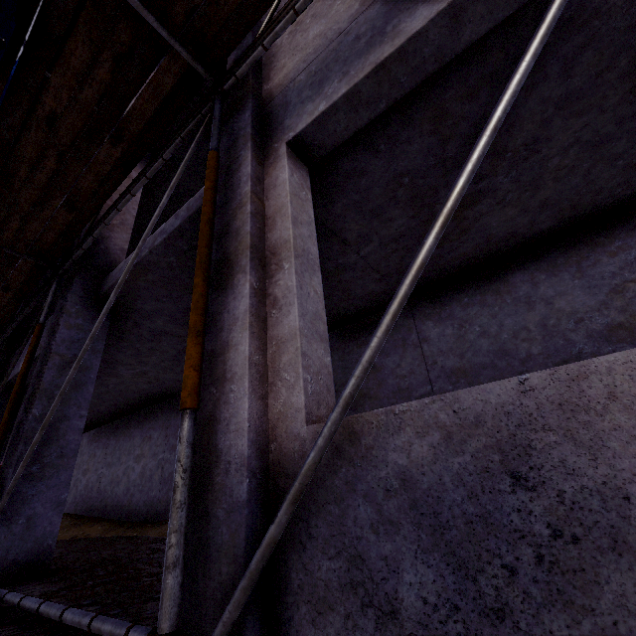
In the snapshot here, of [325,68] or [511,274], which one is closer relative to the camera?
[325,68]

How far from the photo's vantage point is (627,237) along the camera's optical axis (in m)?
4.25

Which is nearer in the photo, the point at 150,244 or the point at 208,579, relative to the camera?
the point at 208,579

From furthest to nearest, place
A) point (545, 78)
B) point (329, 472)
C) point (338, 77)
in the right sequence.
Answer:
point (545, 78) > point (338, 77) > point (329, 472)

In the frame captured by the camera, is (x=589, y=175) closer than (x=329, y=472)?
No

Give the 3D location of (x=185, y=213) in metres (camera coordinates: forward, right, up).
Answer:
(3.83, -1.60, 1.26)

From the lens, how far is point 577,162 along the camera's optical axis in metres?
3.57

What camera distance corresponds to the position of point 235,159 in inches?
106

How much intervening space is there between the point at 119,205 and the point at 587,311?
20.4 ft

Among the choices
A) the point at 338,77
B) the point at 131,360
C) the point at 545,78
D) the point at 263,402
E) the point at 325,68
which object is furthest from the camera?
the point at 131,360

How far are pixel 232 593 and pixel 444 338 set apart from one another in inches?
188

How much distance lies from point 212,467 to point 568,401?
154 cm

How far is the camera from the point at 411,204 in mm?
3889

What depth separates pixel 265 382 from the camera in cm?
177

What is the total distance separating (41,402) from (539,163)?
262 inches

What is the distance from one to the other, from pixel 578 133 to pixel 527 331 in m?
2.51

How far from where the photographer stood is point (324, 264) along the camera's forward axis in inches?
188

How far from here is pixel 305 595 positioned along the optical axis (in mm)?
1260

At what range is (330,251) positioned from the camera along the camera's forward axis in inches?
179

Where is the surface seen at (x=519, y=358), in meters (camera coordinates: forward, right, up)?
(4.56, 2.88, -0.58)

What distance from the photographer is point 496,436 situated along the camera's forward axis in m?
1.04

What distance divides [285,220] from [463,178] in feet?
4.37

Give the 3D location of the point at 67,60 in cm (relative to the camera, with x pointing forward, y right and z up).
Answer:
(277, -219, 225)
